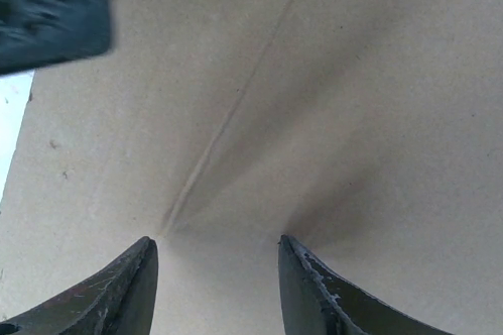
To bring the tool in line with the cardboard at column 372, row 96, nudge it right.
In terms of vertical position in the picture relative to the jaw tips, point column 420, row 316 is further down.
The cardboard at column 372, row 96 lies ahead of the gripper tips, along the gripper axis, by 18 mm.
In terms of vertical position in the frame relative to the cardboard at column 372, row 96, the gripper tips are further down.
